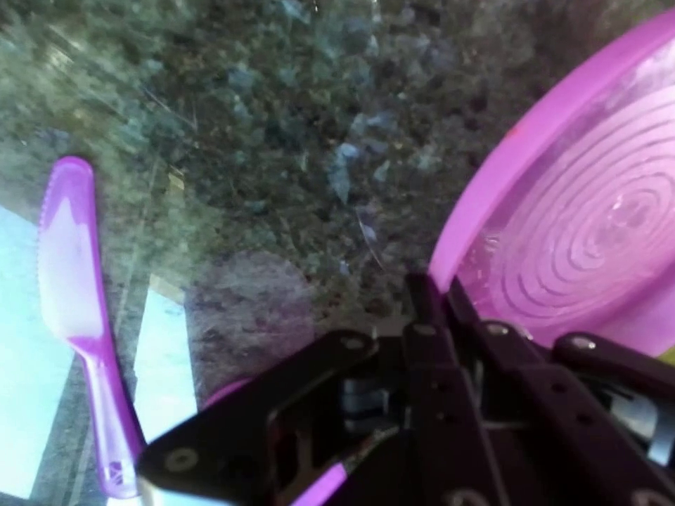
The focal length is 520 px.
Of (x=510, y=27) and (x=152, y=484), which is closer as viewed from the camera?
(x=152, y=484)

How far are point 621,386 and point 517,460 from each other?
0.036 metres

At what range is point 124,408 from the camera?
0.222 metres

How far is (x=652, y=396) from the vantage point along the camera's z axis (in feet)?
0.340

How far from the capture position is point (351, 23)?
0.526ft

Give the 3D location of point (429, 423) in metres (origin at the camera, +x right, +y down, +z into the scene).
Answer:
(0.015, 0.029, 0.087)

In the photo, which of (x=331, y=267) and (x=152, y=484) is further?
(x=331, y=267)

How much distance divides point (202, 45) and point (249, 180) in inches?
1.82

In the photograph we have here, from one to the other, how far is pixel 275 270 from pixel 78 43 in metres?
0.100

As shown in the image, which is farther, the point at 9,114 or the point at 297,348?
the point at 297,348

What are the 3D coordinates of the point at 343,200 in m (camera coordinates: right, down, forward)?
(0.002, -0.020, 0.193)

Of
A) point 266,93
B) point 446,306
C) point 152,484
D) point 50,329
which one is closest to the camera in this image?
point 152,484

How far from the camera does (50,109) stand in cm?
15.6

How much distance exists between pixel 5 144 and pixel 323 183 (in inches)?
3.99

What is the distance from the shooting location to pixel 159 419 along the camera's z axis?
9.23 inches

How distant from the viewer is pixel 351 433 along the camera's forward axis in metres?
0.122

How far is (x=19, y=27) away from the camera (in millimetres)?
143

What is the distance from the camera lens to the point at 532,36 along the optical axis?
17.4 centimetres

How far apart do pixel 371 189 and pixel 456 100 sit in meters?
0.043

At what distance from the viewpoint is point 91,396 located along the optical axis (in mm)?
217

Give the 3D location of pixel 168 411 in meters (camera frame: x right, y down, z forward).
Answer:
(-0.076, 0.072, 0.233)

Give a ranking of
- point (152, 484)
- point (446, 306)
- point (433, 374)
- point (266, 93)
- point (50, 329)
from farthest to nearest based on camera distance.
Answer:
point (50, 329) > point (266, 93) > point (446, 306) > point (433, 374) > point (152, 484)

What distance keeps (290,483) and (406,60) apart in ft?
0.438
